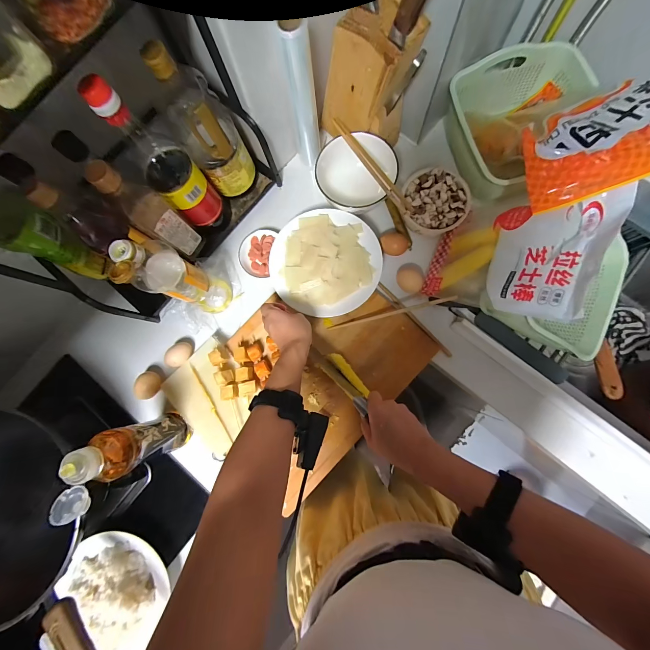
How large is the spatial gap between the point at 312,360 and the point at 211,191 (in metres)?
0.36

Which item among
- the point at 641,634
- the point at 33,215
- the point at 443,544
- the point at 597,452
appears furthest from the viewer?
the point at 597,452

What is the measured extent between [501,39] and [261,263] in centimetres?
65.3

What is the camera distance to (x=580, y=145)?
14.81 inches

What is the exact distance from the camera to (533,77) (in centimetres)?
55.0

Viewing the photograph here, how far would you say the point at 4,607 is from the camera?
45.5 centimetres

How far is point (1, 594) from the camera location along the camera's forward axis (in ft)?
1.50

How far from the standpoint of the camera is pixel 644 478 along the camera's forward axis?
47.7cm

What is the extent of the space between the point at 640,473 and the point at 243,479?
648 mm

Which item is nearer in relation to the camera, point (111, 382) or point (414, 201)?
point (414, 201)

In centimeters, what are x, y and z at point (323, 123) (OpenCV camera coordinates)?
(-0.4, -42.0, 59.7)

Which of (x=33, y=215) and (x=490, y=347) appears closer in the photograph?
(x=33, y=215)

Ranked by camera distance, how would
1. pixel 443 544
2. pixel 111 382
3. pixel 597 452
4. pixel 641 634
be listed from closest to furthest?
pixel 641 634 < pixel 443 544 < pixel 597 452 < pixel 111 382

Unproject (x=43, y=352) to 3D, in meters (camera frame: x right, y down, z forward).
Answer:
(-0.621, 0.061, 0.631)

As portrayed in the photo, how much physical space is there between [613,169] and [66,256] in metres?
0.78

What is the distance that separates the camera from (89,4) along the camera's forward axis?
267 millimetres

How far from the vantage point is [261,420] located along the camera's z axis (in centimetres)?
31.9

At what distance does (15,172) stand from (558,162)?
698mm

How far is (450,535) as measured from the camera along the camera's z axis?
342mm

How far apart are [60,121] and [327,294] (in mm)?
470

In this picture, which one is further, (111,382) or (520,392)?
(111,382)

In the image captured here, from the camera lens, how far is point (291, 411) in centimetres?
35.2

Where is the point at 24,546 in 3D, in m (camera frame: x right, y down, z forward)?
(-0.500, 0.368, 0.476)
